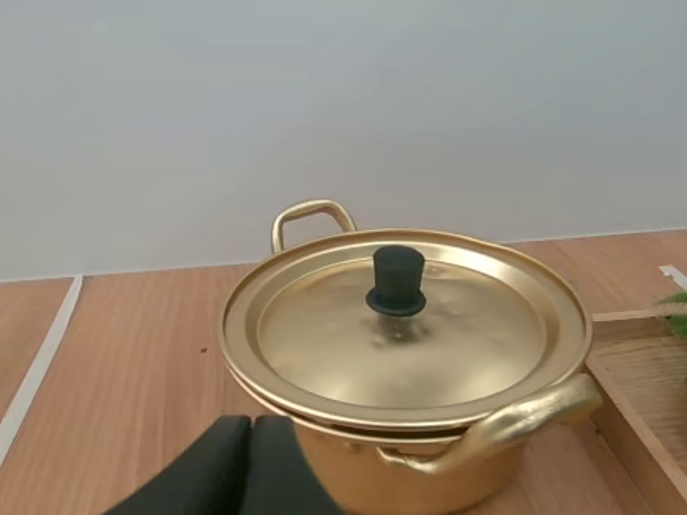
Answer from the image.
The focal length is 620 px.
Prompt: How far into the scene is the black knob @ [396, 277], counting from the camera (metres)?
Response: 0.274m

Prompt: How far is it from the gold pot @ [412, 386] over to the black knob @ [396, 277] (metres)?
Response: 0.053m

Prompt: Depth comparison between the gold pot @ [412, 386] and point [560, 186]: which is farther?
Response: point [560, 186]

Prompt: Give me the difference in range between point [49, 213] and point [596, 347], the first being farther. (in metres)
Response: 0.091m

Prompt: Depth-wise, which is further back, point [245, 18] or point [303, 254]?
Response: point [245, 18]

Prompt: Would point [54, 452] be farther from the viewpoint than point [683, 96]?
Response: no

